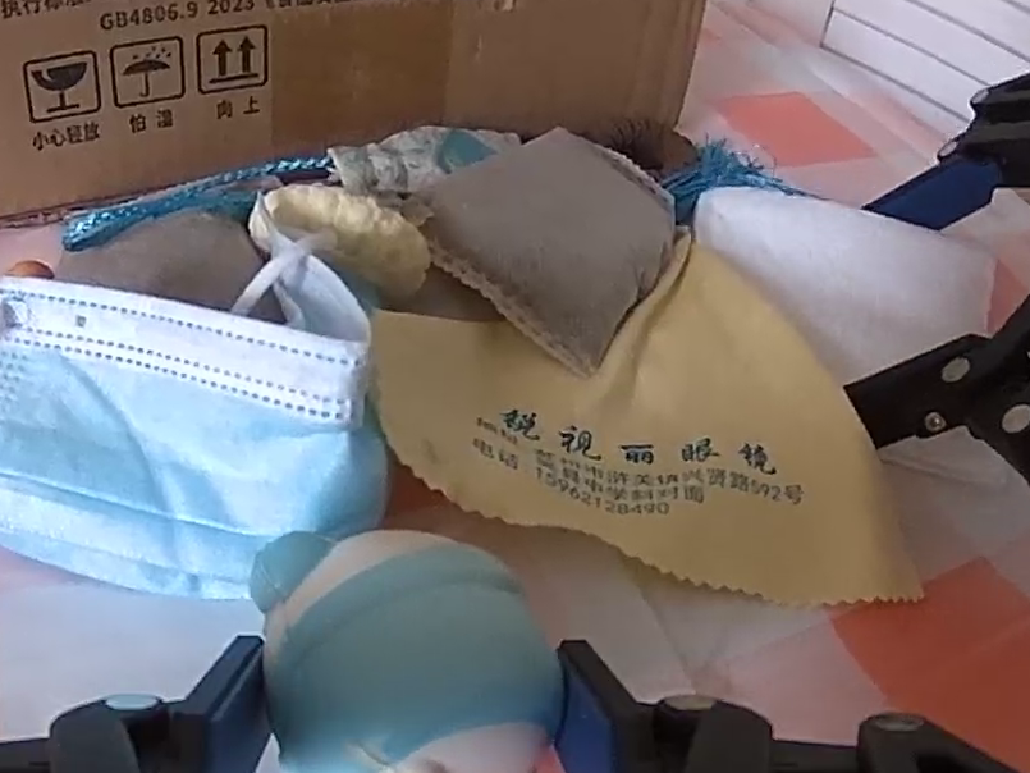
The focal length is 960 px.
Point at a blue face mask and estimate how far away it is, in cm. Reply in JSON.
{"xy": [137, 443], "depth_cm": 17.3}
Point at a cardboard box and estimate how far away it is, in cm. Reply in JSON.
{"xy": [179, 4], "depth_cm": 22.9}
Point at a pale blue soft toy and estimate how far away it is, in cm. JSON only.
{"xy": [407, 662], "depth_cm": 11.9}
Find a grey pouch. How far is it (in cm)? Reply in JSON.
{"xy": [555, 229], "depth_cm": 24.3}
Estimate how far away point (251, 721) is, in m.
0.118
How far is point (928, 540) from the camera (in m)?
0.201
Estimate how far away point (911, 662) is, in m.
0.176
